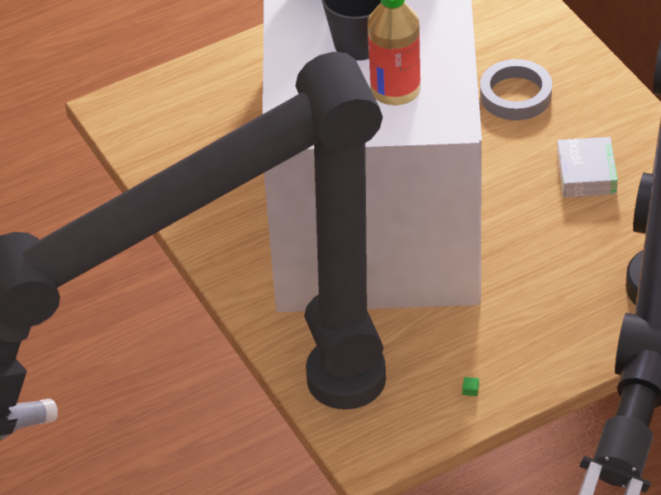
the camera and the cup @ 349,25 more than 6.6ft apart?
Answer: yes
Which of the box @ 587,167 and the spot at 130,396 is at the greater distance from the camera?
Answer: spot at 130,396
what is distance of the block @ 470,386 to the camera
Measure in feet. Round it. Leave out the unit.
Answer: 10
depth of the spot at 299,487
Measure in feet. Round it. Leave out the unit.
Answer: 13
